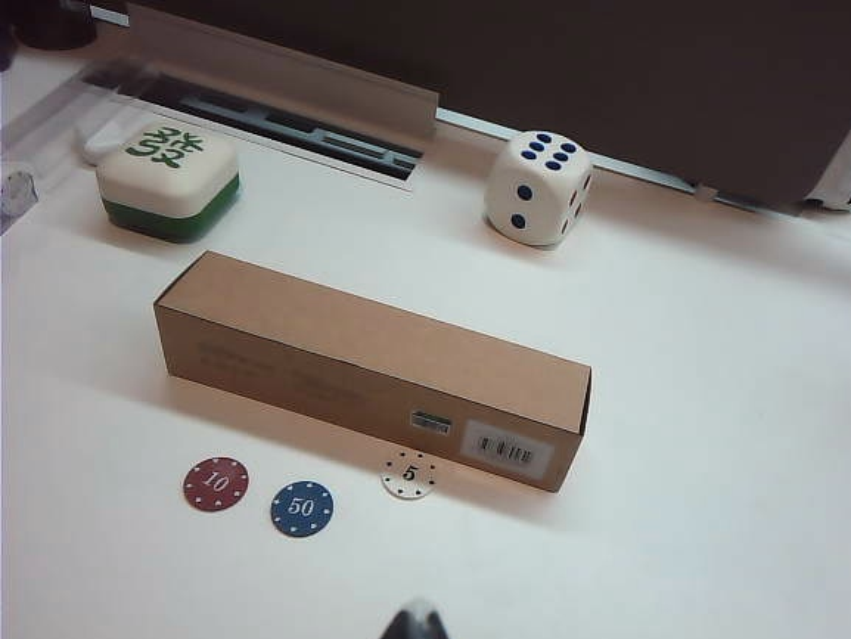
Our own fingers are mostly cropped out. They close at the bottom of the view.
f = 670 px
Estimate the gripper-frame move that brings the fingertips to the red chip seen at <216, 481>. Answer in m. left by 0.167 m, down by 0.216 m and forward by 0.260 m
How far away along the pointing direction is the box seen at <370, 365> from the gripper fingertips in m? approx. 0.304 m
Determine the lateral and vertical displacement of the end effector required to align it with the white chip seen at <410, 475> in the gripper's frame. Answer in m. left by 0.045 m and down by 0.231 m
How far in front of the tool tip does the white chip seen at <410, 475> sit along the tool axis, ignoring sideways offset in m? approx. 0.285 m
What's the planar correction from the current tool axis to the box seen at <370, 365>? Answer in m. left by 0.069 m and down by 0.154 m
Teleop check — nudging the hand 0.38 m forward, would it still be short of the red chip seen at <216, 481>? no
